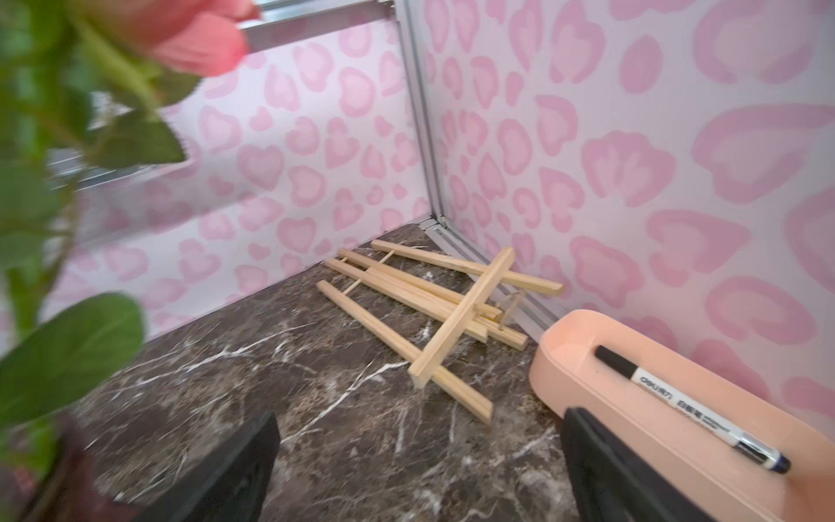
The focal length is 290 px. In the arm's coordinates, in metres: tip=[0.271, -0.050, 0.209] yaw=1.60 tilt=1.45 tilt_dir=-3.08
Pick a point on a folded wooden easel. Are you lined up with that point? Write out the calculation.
Folded wooden easel: pixel (433, 302)
Spot straight below the gripper: below the picture
Error right in the picture ≈ -0.018 m
Error up in the picture ≈ 0.254 m
Picture right, in the arm's axes = (cos(yaw), sin(yaw)) = (cos(1.60), sin(1.60)) = (-0.029, 1.000)
Picture up, in the arm's axes = (-sin(yaw), cos(yaw)) = (-1.000, -0.029)
Move = error right × picture right + error up × picture up = -0.018 × (-0.029, 1.000) + 0.254 × (-1.000, -0.029) = (-0.253, -0.025) m
New position = tip + move = (0.271, -0.050) + (-0.253, -0.025) = (0.018, -0.075) m
Distance to move = √((-0.253)² + (-0.025)²) = 0.254 m
Lined up (within 0.02 m)? 0.254 ≥ 0.02, so no
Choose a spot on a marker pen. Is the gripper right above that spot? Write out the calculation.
Marker pen: pixel (692, 409)
Spot straight below the gripper: below the picture
Error right in the picture ≈ 0.204 m
Error up in the picture ≈ 0.098 m
Picture right, in the arm's axes = (cos(yaw), sin(yaw)) = (cos(1.60), sin(1.60)) = (-0.029, 1.000)
Picture up, in the arm's axes = (-sin(yaw), cos(yaw)) = (-1.000, -0.029)
Move = error right × picture right + error up × picture up = 0.204 × (-0.029, 1.000) + 0.098 × (-1.000, -0.029) = (-0.104, 0.201) m
New position = tip + move = (0.271, -0.050) + (-0.104, 0.201) = (0.167, 0.151) m
Distance to move = √((-0.104)² + 0.201²) = 0.226 m
Lined up (within 0.02 m)? 0.226 ≥ 0.02, so no
